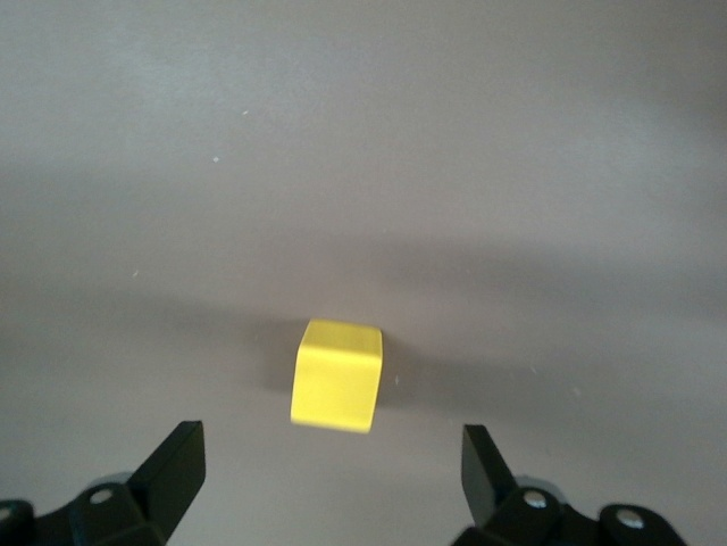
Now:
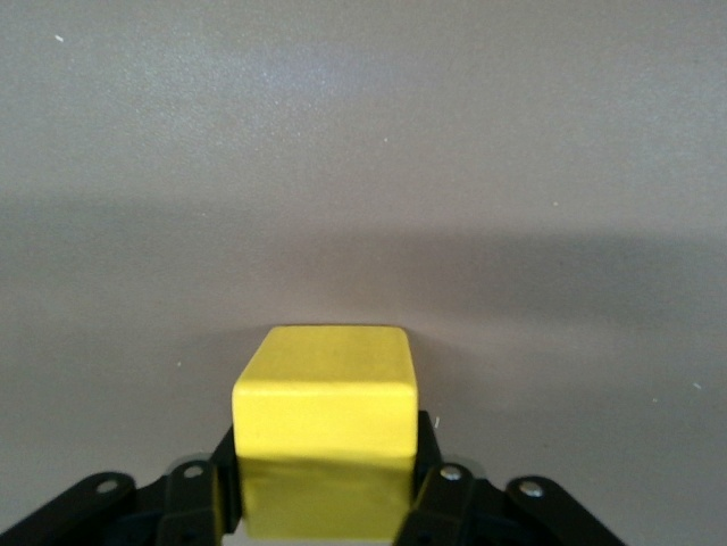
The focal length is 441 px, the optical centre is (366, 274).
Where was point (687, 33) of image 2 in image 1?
[537, 194]
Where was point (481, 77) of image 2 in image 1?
[436, 203]
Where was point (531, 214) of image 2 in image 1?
[455, 273]
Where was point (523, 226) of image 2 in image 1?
[451, 279]
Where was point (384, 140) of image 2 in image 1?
[383, 229]
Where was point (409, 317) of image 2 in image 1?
[388, 321]
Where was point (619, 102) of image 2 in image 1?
[503, 223]
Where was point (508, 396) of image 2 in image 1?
[437, 367]
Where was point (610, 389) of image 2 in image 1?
[490, 367]
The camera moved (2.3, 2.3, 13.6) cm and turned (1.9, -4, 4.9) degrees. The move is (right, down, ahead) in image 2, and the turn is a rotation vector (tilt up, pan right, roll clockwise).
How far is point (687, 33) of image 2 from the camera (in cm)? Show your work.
In image 1: (537, 194)
Lens distortion: small
With the camera's turn undone = (537, 194) rotated by (-1.9, 4, -4.9) degrees = (565, 191)
Disparity in y = 191 − 33 = 158 px
Pixels from centre = 191 − 274 = -83 px
Depth = (focal length × move down − pixels from centre × move ahead) / disparity = (441 × 2.3 − (-83) × 13.6) / 158 = (1014.3 − (-1128.8)) / 158 = 2143.1 / 158 = 13.6 cm
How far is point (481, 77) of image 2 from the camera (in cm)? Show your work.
In image 1: (436, 203)
Lens distortion: small
With the camera's turn undone = (436, 203) rotated by (-1.9, 4, -4.9) degrees = (462, 210)
Disparity in y = 210 − 77 = 133 px
Pixels from centre = 210 − 274 = -64 px
Depth = (focal length × move down − pixels from centre × move ahead) / disparity = (441 × 2.3 − (-64) × 13.6) / 133 = (1014.3 − (-870.4)) / 133 = 1884.7 / 133 = 14.2 cm
